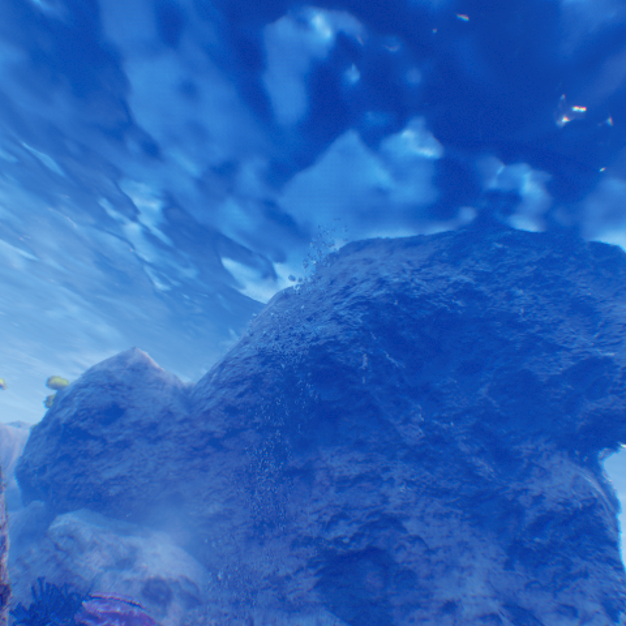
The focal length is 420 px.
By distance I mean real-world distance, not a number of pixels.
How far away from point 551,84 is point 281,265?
795 centimetres

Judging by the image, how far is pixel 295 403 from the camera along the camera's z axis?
8.91m

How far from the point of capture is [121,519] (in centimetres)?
801

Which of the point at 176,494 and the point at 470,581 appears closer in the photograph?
the point at 470,581

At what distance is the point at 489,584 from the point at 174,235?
1161 cm

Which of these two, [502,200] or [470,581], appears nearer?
[470,581]

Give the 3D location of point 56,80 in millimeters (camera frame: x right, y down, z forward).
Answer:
(-5706, -5151, 8884)

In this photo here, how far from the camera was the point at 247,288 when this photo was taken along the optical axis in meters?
14.7

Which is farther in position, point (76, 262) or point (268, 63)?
point (76, 262)

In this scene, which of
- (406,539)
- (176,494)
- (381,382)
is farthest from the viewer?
(381,382)

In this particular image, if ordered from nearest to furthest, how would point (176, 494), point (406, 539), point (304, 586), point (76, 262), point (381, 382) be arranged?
point (304, 586), point (406, 539), point (176, 494), point (381, 382), point (76, 262)

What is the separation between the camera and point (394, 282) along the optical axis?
9762mm

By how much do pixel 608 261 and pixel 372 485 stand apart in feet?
24.8

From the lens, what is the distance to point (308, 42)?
24.8ft

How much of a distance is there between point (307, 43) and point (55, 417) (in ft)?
30.2

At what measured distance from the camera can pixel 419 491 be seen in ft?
27.1

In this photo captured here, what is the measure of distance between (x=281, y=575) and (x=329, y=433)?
2.78 m

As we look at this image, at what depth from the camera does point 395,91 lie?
809 cm

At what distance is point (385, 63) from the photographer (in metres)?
7.68

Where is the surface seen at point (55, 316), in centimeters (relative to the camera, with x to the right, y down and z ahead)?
(-1301, 18, 1992)

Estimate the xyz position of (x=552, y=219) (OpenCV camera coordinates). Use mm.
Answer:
(5380, -2104, 10061)

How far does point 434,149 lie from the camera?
8981 millimetres

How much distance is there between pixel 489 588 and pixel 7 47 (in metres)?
14.0
